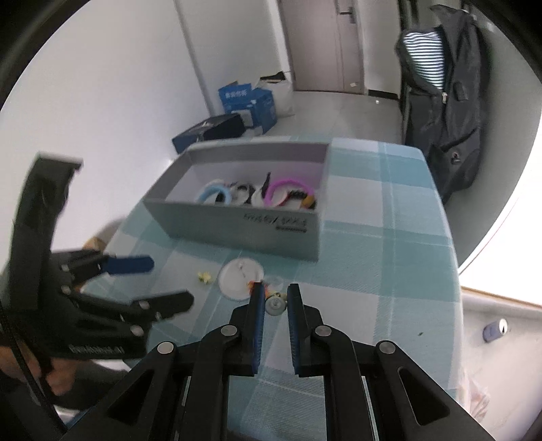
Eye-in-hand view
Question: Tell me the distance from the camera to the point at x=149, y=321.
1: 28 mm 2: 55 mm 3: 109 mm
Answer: 3

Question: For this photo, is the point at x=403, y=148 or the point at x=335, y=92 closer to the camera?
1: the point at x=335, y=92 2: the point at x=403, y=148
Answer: 2

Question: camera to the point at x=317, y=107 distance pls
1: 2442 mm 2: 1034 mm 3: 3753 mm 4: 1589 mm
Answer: 4

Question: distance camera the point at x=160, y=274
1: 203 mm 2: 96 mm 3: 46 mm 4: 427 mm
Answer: 1

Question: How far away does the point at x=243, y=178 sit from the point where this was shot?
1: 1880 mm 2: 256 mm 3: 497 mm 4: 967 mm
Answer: 2

